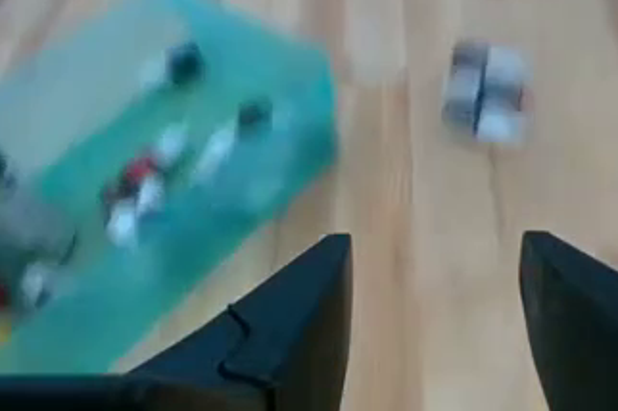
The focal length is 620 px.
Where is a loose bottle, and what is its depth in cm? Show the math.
Position in the image: (486, 93)
Edge pixels: (446, 88), (522, 94)
Size in pixels = √((522 - 446)² + (94 - 88)²) = 76 px
Real size ≈ 4.6 cm
Distance = focal length × real size / size in pixels = 620 × 4.6 / 76 = 37.5 cm
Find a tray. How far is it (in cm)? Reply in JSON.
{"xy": [54, 110], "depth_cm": 41.3}
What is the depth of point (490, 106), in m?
0.364
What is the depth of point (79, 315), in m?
0.279
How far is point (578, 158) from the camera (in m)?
0.345
